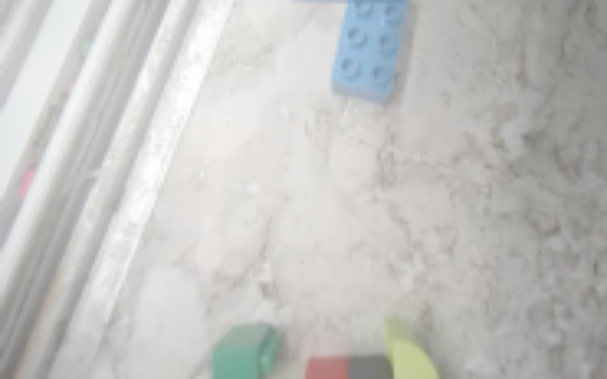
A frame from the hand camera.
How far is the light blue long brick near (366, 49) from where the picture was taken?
It's about 17.5 centimetres away.
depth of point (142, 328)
I'd estimate 20.7 centimetres.
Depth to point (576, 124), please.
Depth: 18.2 centimetres.
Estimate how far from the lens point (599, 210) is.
Depth: 18.0 centimetres.
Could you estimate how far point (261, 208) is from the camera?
It's 20.1 centimetres away.
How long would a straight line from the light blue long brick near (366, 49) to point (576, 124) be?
That's roughly 12.9 centimetres.
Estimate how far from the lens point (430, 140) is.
It's roughly 19.1 centimetres from the lens.
